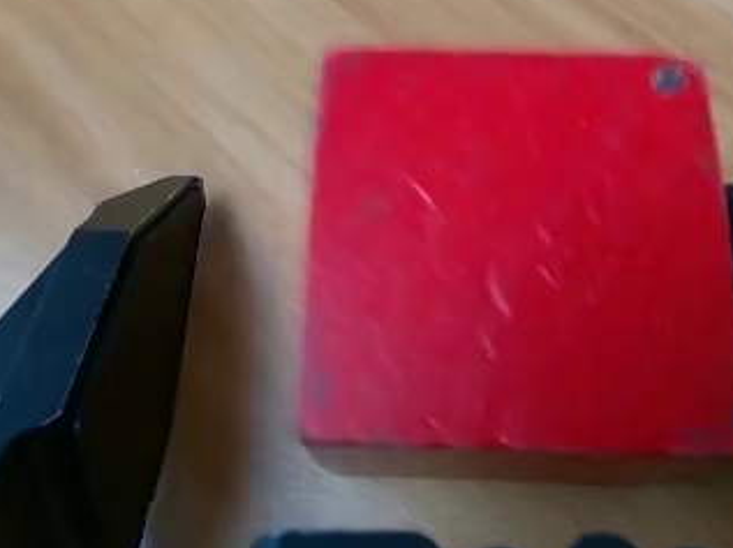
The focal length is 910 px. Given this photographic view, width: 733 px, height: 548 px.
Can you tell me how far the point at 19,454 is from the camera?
7.9 centimetres

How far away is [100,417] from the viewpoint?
0.087 meters

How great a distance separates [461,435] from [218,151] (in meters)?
0.063

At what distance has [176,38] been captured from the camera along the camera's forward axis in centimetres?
14.0

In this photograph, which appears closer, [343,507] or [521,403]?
[521,403]

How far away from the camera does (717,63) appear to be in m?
0.132

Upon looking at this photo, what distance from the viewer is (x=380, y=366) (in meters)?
0.094

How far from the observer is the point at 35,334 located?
8.8 centimetres

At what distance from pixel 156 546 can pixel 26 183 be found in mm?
55

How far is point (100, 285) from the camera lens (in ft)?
0.307

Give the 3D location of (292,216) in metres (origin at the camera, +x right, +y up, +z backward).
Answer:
(-0.010, 0.008, -0.129)

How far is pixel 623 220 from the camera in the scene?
0.090 metres

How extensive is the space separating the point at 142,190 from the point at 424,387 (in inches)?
1.89

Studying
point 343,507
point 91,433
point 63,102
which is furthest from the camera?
point 63,102

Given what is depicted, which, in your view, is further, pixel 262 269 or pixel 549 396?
pixel 262 269

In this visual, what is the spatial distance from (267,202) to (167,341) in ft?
0.092

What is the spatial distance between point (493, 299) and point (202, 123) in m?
0.062

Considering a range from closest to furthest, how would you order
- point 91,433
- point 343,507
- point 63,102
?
point 91,433 → point 343,507 → point 63,102

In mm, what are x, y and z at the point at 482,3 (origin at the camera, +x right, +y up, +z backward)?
(18, 42, -139)

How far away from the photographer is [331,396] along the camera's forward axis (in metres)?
0.094

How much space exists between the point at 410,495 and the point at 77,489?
0.045 meters

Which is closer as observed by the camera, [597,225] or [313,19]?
[597,225]

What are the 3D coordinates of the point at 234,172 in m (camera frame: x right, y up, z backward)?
(-0.019, 0.015, -0.132)
